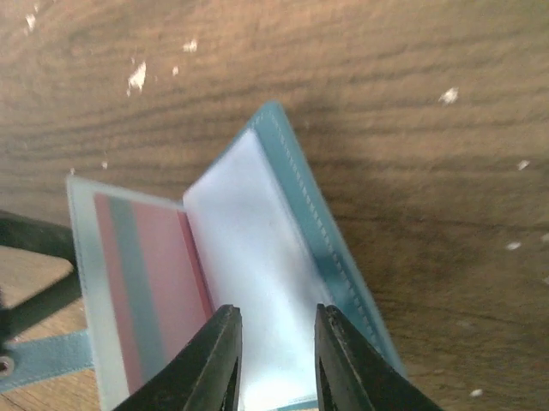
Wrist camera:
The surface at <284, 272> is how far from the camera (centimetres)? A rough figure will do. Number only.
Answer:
11
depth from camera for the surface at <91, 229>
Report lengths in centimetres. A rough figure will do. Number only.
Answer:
11
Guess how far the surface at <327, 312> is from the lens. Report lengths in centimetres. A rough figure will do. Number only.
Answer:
9
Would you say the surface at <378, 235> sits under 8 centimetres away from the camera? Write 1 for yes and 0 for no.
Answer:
0
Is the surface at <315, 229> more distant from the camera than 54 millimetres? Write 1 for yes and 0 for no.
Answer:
1
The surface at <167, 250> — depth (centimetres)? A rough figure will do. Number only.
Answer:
13
